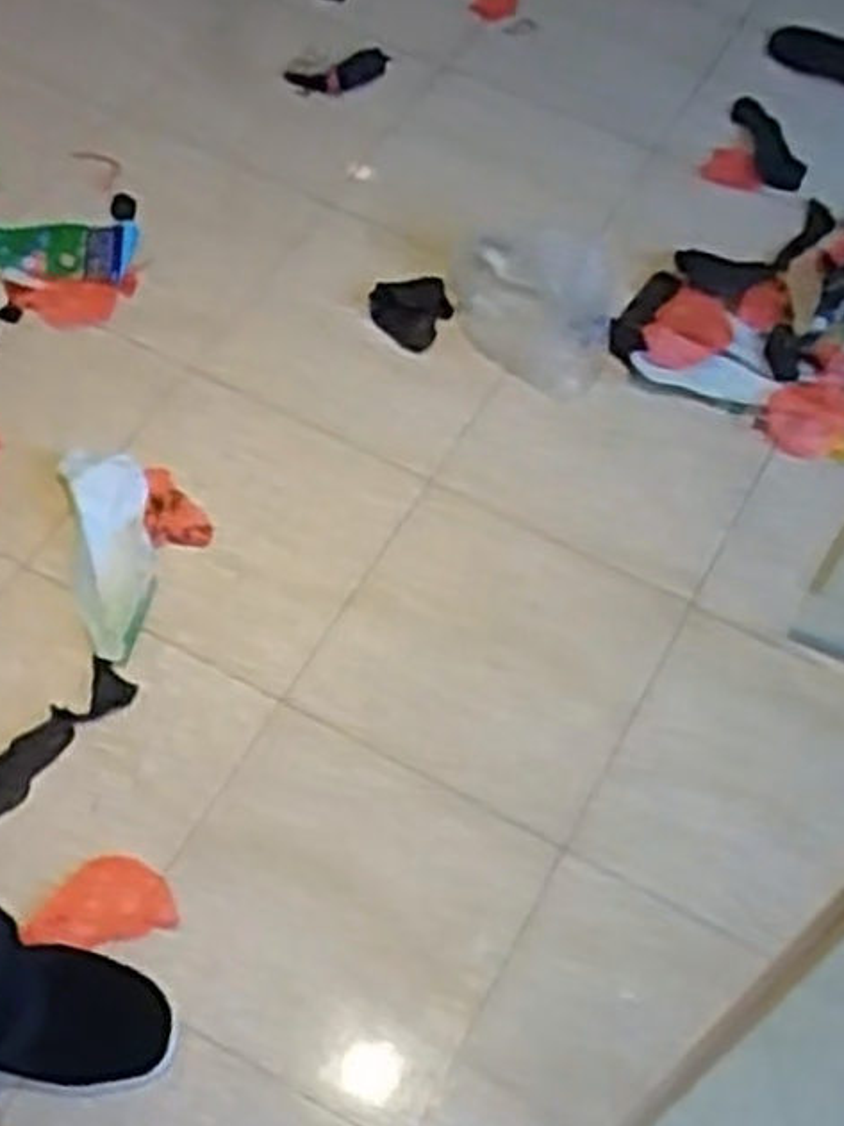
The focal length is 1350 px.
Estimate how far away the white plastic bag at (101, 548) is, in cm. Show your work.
Opposite edges: (91, 454), (121, 667)
Actual span ≈ 21.4 cm
Apparent span = √((121 - 91)² + (667 - 454)²) = 215 px
Distance from the camera = focal length · actual span / apparent span = 1350 · 21.4 / 215 = 134.4 cm
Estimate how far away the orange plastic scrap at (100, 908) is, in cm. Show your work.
Opposite edges: (20, 931), (173, 892)
Actual span ≈ 14.1 cm
Apparent span = √((173 - 20)² + (931 - 892)²) = 158 px
Distance from the camera = focal length · actual span / apparent span = 1350 · 14.1 / 158 = 120.5 cm
